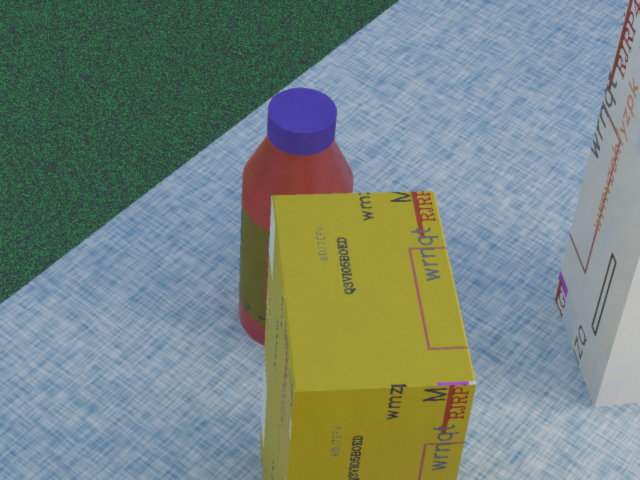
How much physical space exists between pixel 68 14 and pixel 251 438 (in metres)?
1.714

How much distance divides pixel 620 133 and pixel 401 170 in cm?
19.2

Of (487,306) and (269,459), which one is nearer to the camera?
(269,459)

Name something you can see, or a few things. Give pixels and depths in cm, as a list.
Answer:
- box (362, 341): 53.0 cm

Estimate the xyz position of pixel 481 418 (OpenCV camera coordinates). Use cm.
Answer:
(7.6, 8.4, 71.2)

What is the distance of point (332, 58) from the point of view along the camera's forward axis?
893mm

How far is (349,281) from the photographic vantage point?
21.65 inches

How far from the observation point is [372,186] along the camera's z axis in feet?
2.685

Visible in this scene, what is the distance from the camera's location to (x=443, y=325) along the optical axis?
21.17 inches

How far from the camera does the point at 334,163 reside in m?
0.669

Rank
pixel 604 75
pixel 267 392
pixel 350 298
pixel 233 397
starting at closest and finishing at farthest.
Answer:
pixel 350 298 < pixel 267 392 < pixel 233 397 < pixel 604 75

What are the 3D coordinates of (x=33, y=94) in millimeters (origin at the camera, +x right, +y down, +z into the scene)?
(-411, -209, 2183)

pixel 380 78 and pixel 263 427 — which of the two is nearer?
pixel 263 427

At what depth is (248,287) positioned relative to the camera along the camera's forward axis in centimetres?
71.7

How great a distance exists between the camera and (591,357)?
71.8 cm

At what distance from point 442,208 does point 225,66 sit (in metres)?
1.476

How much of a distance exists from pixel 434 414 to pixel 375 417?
21 millimetres

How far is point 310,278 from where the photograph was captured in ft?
1.804
